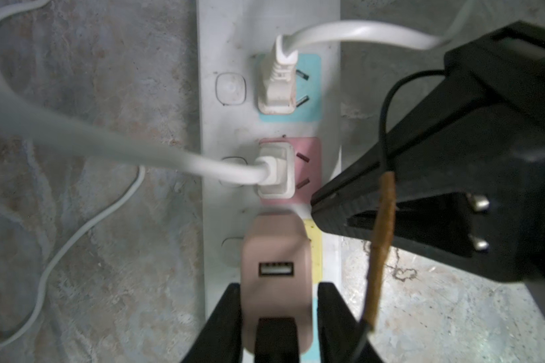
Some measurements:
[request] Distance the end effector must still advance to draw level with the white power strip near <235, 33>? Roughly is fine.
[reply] 7 centimeters.
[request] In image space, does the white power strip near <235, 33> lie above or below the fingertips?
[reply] Above.
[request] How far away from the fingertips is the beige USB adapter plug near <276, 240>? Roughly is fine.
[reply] 3 centimeters.
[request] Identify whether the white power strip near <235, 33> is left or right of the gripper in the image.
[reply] Left.
